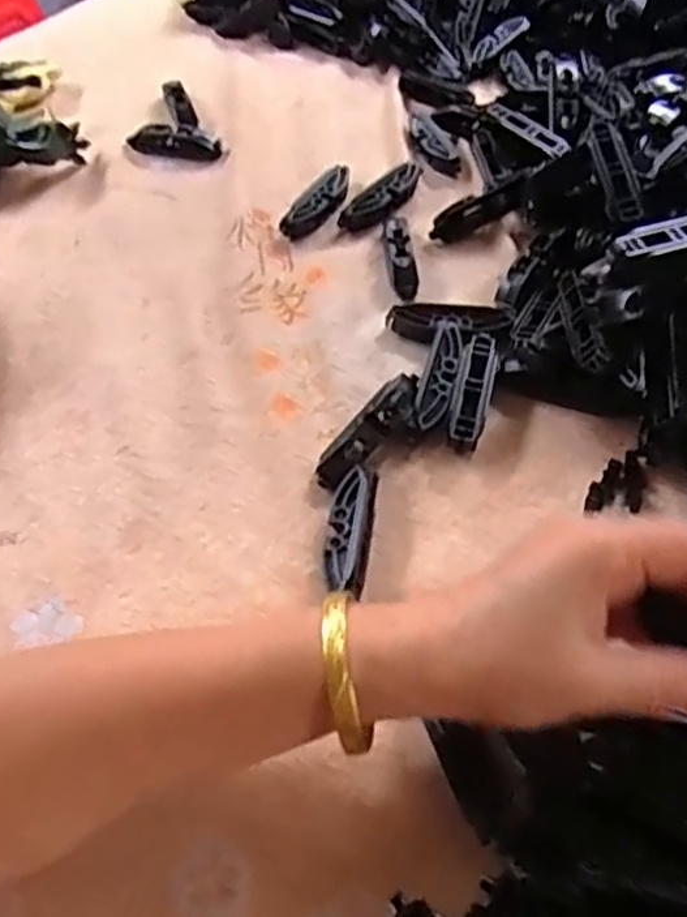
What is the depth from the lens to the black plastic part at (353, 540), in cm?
37.1
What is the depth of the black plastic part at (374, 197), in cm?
54.5
